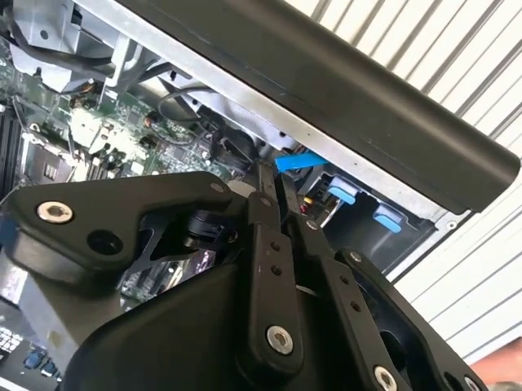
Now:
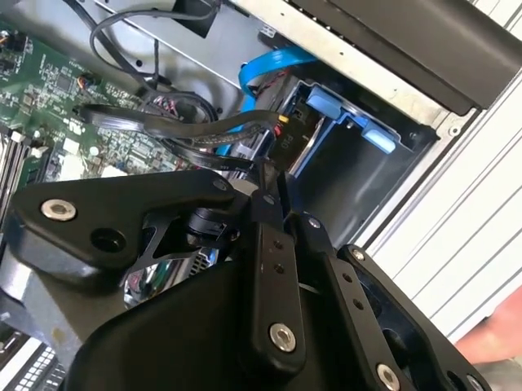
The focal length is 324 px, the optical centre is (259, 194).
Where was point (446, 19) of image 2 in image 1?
[446, 142]
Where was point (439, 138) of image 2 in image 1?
[437, 230]
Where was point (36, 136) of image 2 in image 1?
[110, 160]
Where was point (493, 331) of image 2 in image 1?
out of view
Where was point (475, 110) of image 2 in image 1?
[469, 211]
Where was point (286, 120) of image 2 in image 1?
[310, 201]
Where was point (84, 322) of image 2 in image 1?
on the gripper
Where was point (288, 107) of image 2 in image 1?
[312, 190]
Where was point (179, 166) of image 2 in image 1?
hidden
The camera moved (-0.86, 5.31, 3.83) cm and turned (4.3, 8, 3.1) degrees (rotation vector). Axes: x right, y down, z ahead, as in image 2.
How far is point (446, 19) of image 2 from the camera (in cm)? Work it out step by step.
Same point in image 1: (446, 142)
Lens distortion: small
Without the rotation = (446, 142) rotated by (-4.3, -8, -3.1) degrees = (386, 161)
Parallax in y = 161 - 19 = 142 px
Pixels from centre = 161 - 194 = -33 px
Depth = (focal length * move down - pixels from centre * move ahead) / parallax = (324 * 5.31 - (-33) * 3.83) / 142 = (1720.44 - (-126.39)) / 142 = 1846.83 / 142 = 13.0 cm
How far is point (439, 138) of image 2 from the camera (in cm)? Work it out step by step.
Same point in image 1: (437, 230)
Lens distortion: small
Without the rotation = (437, 230) rotated by (-4.3, -8, -3.1) degrees = (386, 244)
Parallax in y = 244 - 138 = 106 px
Pixels from centre = 244 - 194 = 50 px
Depth = (focal length * move down - pixels from centre * move ahead) / parallax = (324 * 5.31 - 50 * 3.83) / 106 = (1720.44 - 191.5) / 106 = 1528.94 / 106 = 14.4 cm
